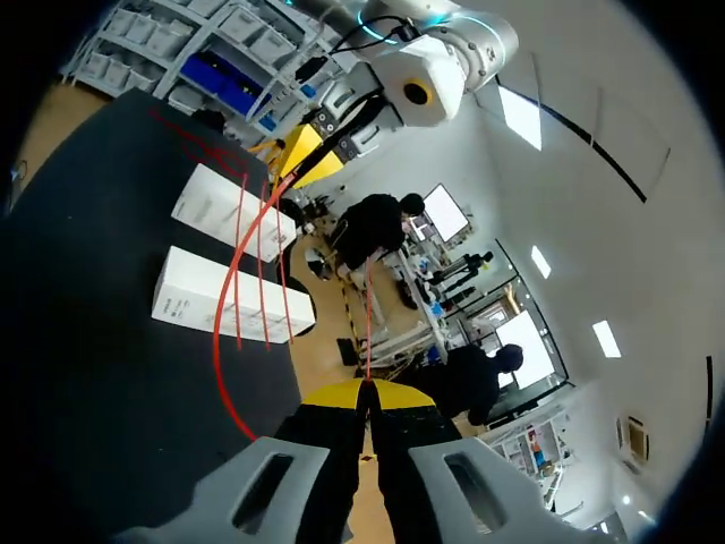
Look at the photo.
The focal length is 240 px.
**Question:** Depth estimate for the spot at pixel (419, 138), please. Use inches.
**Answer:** 102.8 in.

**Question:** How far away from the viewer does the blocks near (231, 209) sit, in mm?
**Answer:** 405 mm.

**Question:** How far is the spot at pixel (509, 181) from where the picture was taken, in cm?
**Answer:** 322.0 cm.

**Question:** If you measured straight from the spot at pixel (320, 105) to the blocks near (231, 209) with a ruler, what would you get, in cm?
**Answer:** 34.1 cm.

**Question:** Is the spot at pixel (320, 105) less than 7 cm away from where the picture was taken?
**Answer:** No.

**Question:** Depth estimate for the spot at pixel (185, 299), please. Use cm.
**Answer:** 25.0 cm.

